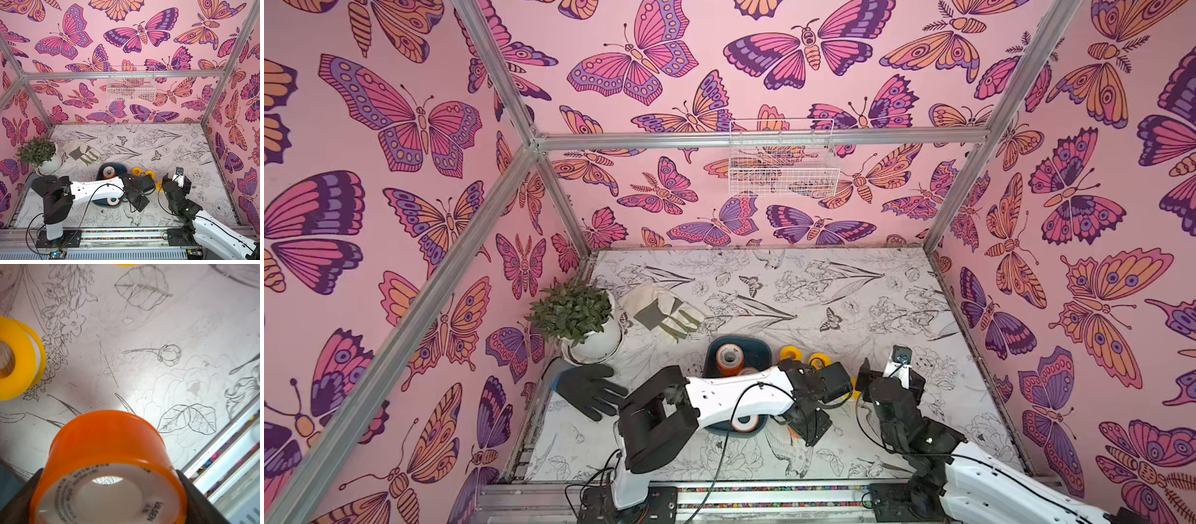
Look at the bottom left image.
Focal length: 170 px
the surface at [11, 329] distance to camera: 10.5 cm
the surface at [24, 327] camera range: 12.6 cm
depth to the surface at [145, 316]: 14.7 cm
the surface at [91, 365] camera distance: 14.8 cm
the surface at [181, 277] depth (from camera): 14.6 cm
